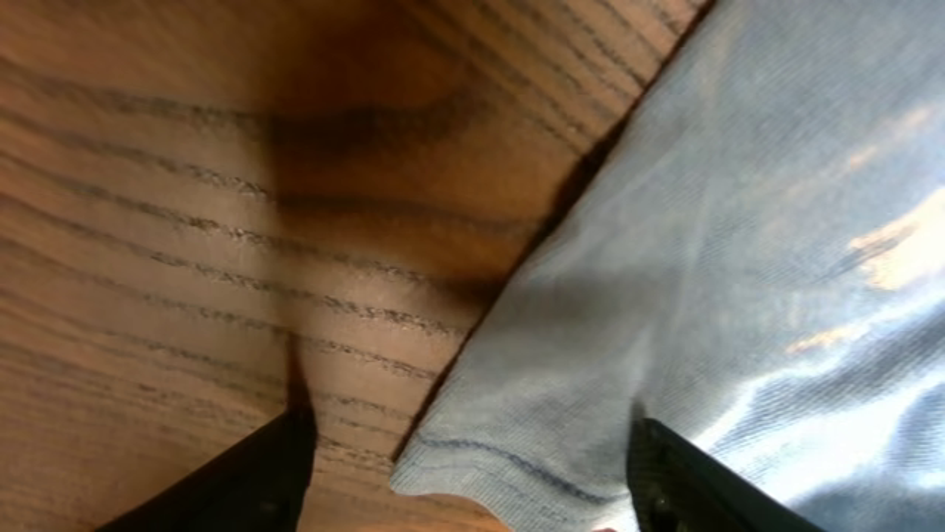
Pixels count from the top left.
Q1. Give me the range from the camera to the cloth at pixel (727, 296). Answer in millimeters. Digits only.
A1. 84

Q2. If I want the fingers aimed exactly at the cloth, how do I shift them without going forward, in millimeters? Digits only. Count left and up as positive.
A2. [-46, 30]

